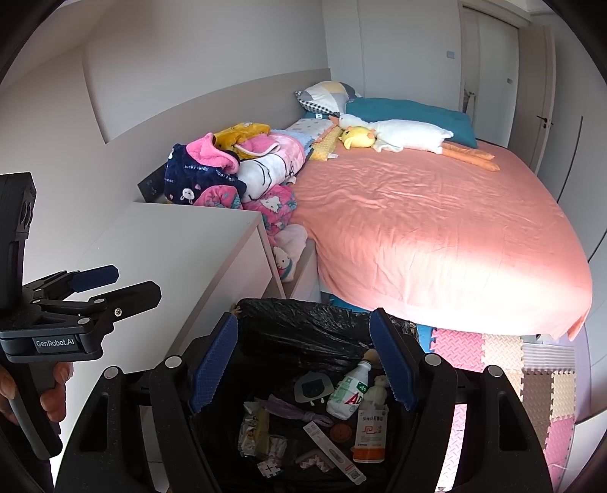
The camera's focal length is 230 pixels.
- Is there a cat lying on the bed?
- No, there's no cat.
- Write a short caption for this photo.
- A gripper reaches over a bin lined with black plastic in a bedroom.
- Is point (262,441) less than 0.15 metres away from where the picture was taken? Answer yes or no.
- no
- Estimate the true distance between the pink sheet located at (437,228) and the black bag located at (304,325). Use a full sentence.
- Going straight from the pink sheet located at (437,228) to the black bag located at (304,325) covers 0.655 metres.
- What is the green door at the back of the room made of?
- The door isn't green; it's a greyish beige.
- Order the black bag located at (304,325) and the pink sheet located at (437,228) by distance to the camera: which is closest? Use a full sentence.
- Between the black bag located at (304,325) and the pink sheet located at (437,228), the one that comes first in depth is the black bag.
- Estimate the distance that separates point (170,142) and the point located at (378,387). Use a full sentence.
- The direct distance between point (170,142) and the point located at (378,387) works out to 0.957 metres.
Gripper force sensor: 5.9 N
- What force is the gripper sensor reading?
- 5.9 N
